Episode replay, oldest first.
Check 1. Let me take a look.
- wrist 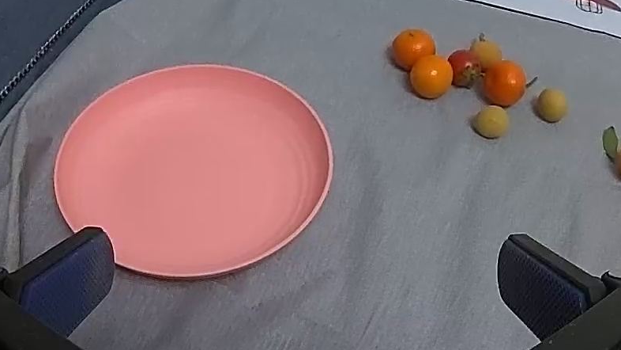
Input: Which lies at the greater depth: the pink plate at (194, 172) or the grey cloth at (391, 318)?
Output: pink plate
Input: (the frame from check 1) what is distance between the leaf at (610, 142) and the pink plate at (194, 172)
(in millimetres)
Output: 348
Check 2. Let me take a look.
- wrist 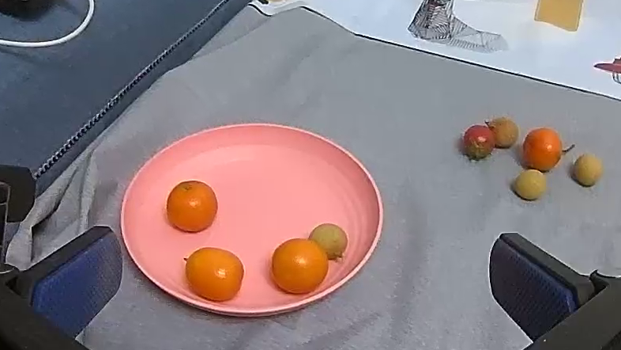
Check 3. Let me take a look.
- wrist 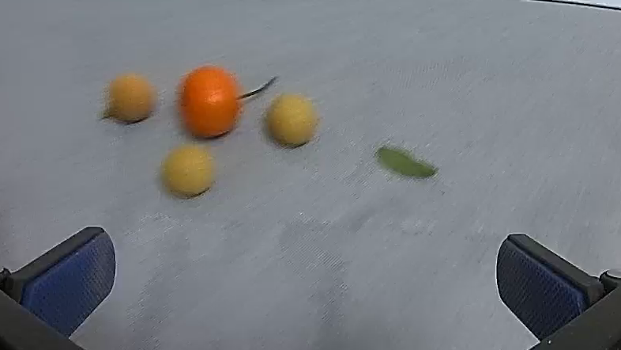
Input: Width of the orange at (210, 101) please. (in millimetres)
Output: 37
